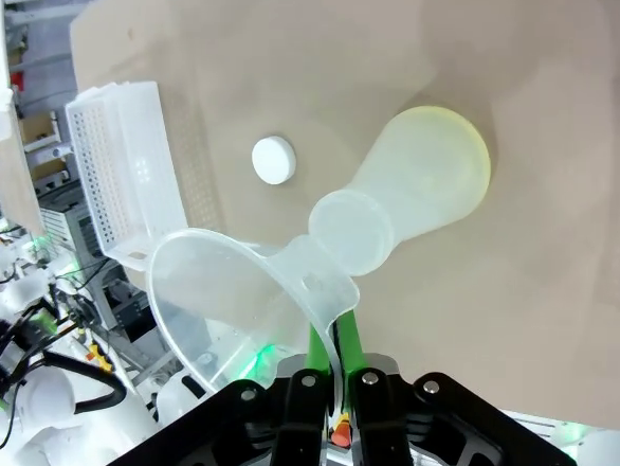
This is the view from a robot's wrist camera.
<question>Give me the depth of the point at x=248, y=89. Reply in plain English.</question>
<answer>Measured from the camera, the point at x=248, y=89 is 41.0 cm away.</answer>
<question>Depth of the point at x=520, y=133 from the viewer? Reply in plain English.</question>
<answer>The point at x=520, y=133 is at a depth of 27.3 cm.</answer>
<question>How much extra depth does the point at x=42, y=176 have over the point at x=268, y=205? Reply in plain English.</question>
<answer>From the viewpoint, the point at x=42, y=176 is farther than the point at x=268, y=205 by approximately 232.5 cm.</answer>
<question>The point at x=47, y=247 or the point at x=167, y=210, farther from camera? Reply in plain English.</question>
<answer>In this photo, of the point at x=47, y=247 and the point at x=167, y=210, the more distant one is the point at x=47, y=247.</answer>
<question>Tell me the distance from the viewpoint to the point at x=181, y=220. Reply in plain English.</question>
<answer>The distance between the lens and the point at x=181, y=220 is 57.1 cm.</answer>
